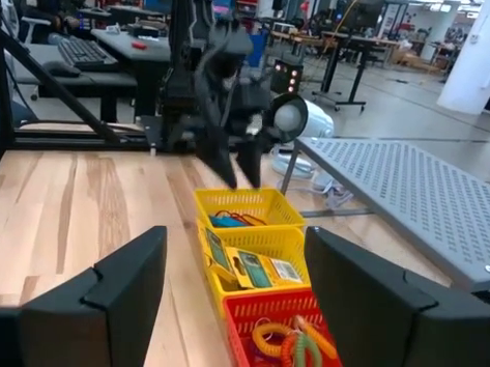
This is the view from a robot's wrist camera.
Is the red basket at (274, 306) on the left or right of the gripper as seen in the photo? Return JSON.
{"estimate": "right"}
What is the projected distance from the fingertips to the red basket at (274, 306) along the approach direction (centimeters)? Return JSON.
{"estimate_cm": 20.9}
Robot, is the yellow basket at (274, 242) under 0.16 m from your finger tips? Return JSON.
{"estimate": false}
